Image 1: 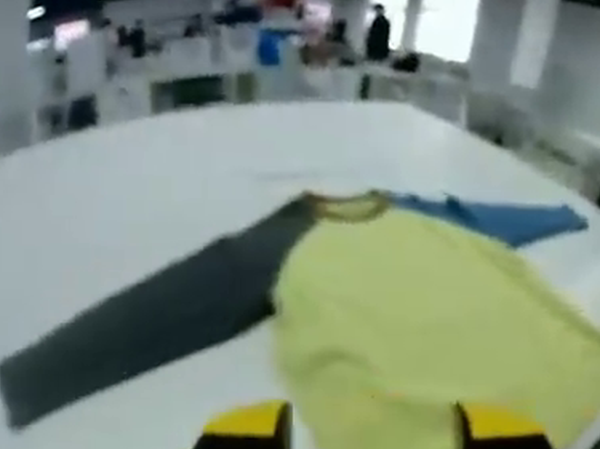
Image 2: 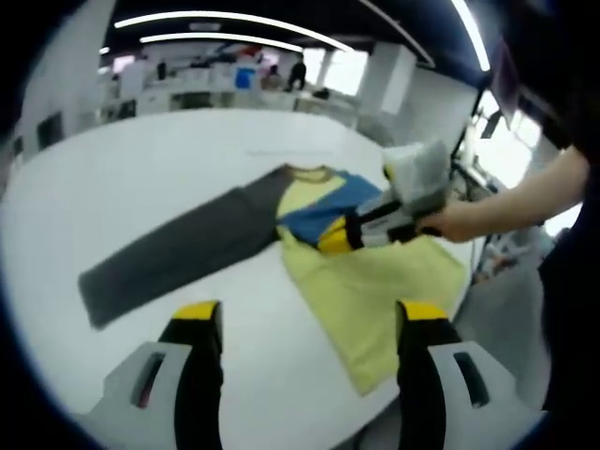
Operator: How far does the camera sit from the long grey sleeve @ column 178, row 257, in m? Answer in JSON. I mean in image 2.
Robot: {"result_m": 0.21}
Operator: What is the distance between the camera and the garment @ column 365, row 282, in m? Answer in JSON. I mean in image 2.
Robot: {"result_m": 0.26}
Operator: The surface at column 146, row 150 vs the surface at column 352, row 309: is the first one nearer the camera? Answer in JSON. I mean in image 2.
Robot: {"result": false}
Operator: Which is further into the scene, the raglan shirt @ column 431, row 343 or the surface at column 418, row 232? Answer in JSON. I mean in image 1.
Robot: {"result": "surface at column 418, row 232"}
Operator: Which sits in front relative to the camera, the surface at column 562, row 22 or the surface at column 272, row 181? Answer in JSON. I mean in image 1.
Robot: {"result": "surface at column 272, row 181"}
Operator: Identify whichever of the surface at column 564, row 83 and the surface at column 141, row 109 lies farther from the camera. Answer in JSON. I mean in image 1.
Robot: {"result": "surface at column 564, row 83"}
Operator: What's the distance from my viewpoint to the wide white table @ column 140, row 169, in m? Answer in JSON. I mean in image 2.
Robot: {"result_m": 0.33}
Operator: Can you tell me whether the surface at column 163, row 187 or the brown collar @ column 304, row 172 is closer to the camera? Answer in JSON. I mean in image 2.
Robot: {"result": "surface at column 163, row 187"}
